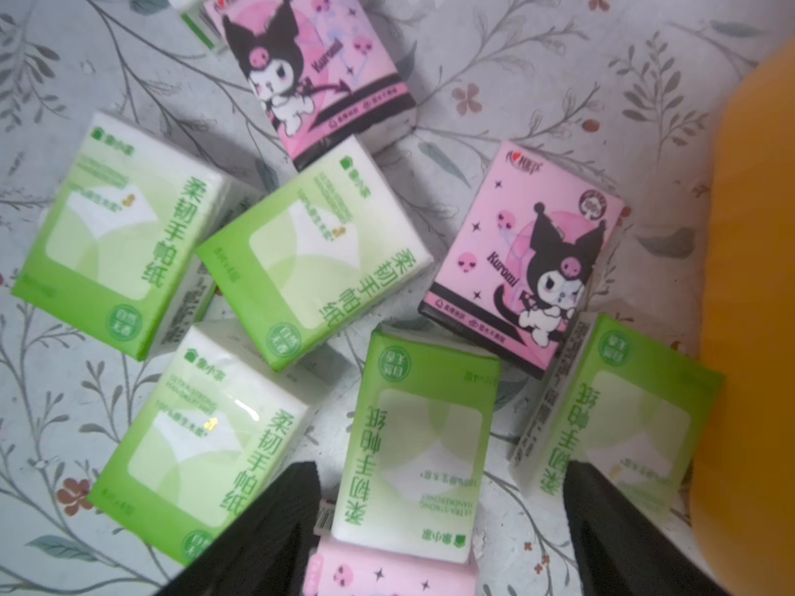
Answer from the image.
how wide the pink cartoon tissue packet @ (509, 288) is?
Around 52 millimetres.
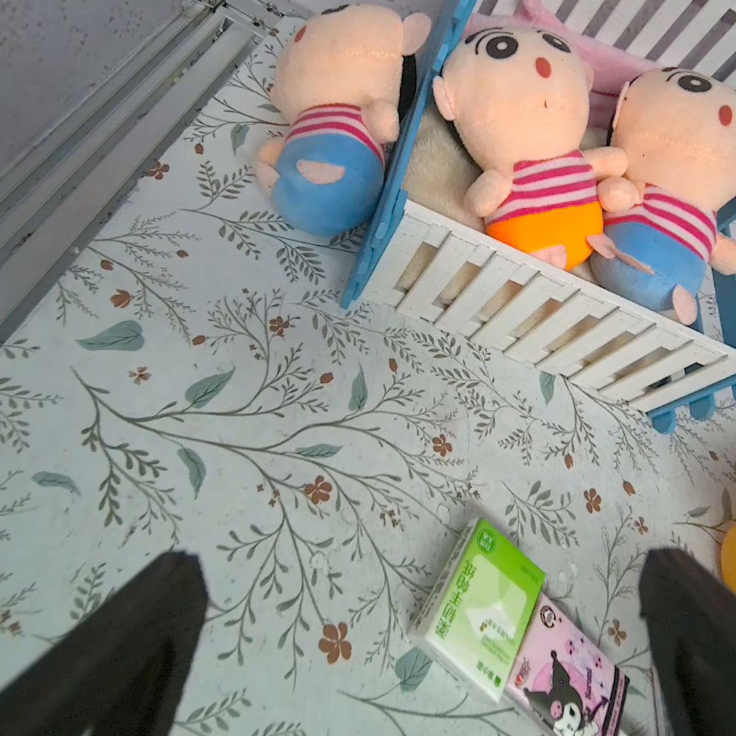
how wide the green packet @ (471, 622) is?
Around 57 millimetres.
